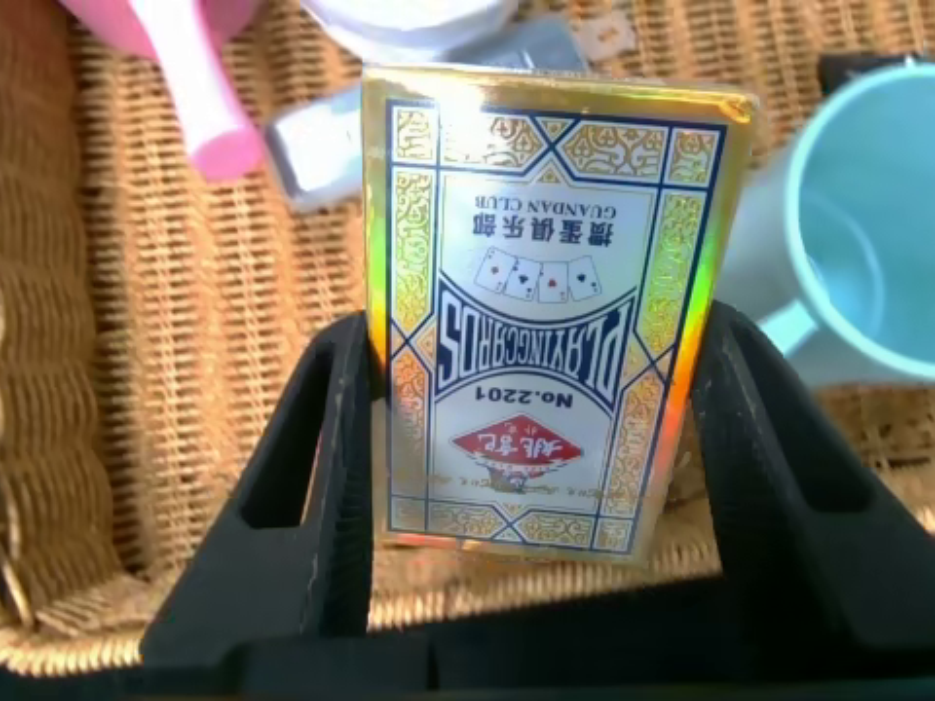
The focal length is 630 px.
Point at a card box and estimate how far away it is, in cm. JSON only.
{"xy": [536, 322], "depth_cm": 10.6}
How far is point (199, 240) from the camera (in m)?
0.245
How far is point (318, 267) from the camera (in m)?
0.245
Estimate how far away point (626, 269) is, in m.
0.100
